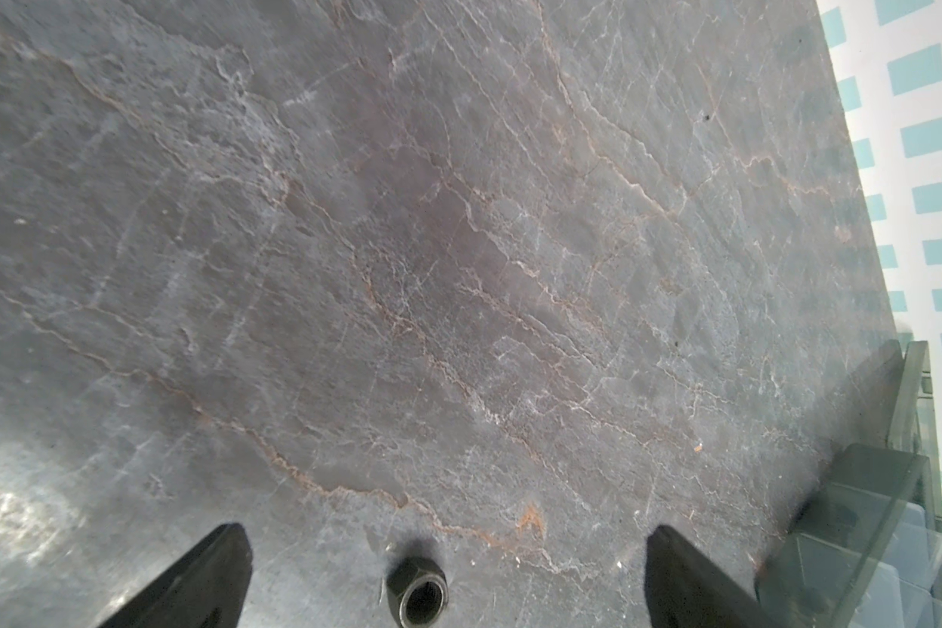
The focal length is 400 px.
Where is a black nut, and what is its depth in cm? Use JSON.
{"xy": [416, 583], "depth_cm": 14.9}
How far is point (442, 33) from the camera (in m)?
0.163
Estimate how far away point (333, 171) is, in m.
0.143
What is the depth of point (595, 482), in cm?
21.1
